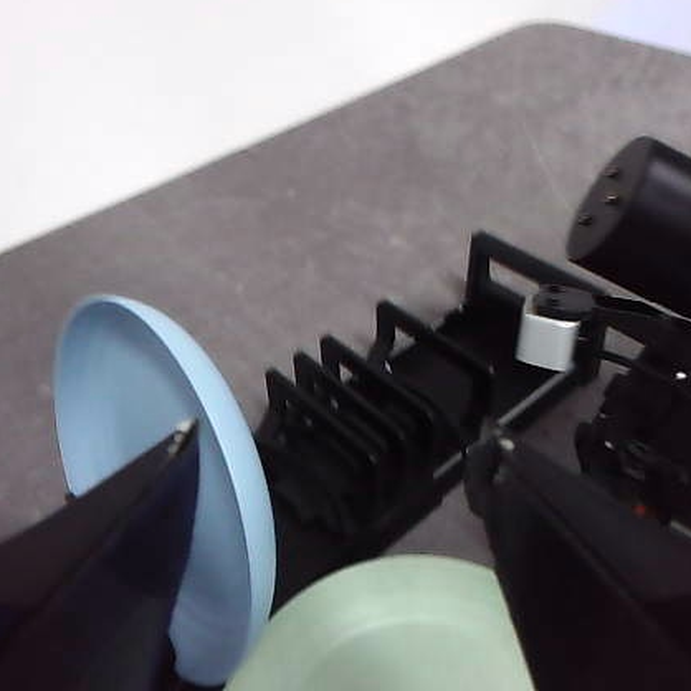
Q1. What distance is the rack at 410,395 from the robot's fingertips? (Unit: centimetres) No need to be exact.
A1. 35 centimetres.

Q2. Looking down the gripper's axis, how far ahead of the tips is the blue plate at 131,412? (Unit: centimetres) No need to be exact.
A2. 28 centimetres.

Q3. What left-right shift would put the TCP in line with the green plate at 394,625? (Unit: centimetres) No need to be exact.
A3. 3 centimetres right.

Q4. Vertical offset of the green plate at 394,625 w.r.t. gripper axis, gripper frame. (Unit: centimetres) No need to be exact.
A4. 25 centimetres down.

